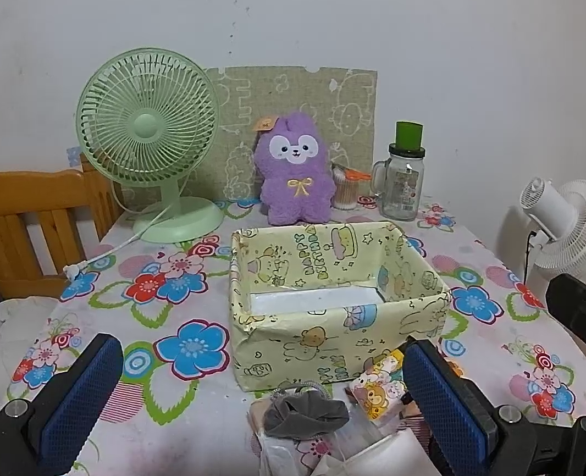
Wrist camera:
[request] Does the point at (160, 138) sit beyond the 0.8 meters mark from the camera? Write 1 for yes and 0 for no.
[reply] 0
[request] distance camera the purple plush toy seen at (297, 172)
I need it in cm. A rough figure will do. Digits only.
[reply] 60
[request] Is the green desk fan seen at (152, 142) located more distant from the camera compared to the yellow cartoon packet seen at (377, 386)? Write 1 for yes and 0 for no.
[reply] 1
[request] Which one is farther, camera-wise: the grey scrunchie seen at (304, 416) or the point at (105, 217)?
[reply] point at (105, 217)
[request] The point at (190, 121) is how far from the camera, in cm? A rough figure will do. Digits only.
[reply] 45
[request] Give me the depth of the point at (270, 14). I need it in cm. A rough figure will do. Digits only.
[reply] 56
